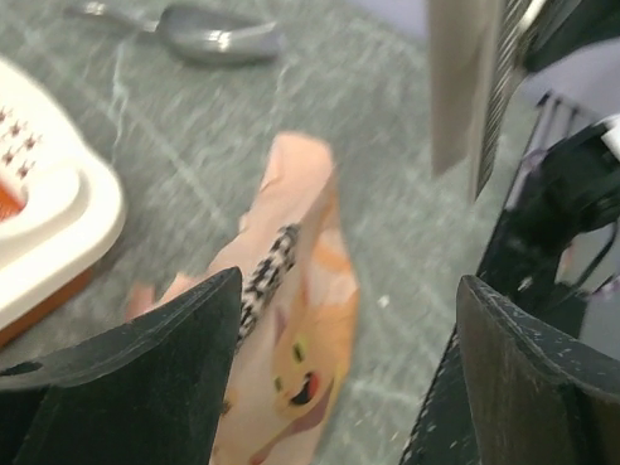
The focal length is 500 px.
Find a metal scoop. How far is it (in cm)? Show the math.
Pixel: (200, 35)
Edge pixels: (69, 6), (278, 52)
Size in the image = √((278 - 69)² + (52 - 6)²) = 214 px
Real size ≈ 24.1 cm
Depth = focal length · real size / size in the image = 500 · 24.1 / 214 = 56.3 cm
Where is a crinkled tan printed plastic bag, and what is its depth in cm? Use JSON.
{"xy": [301, 291], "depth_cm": 31.9}
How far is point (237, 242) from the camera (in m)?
0.288
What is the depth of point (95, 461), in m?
0.070
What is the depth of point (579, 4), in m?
0.153
